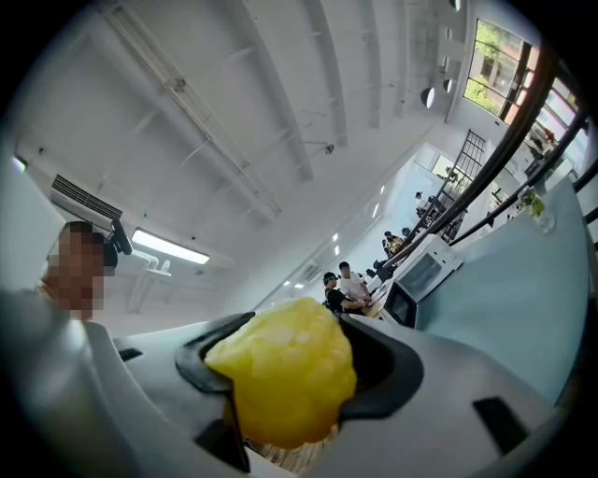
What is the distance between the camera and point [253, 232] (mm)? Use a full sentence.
From where the picture was taken, point [253, 232] is about 3172 mm away.

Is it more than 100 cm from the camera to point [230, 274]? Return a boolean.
True

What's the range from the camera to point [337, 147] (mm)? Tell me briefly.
The z-distance from the camera to point [337, 147] is 3231 mm.

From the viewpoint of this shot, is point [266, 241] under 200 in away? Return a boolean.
True

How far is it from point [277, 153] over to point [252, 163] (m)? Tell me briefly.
The estimated distance from point [252, 163] to point [277, 153] is 0.553 m.

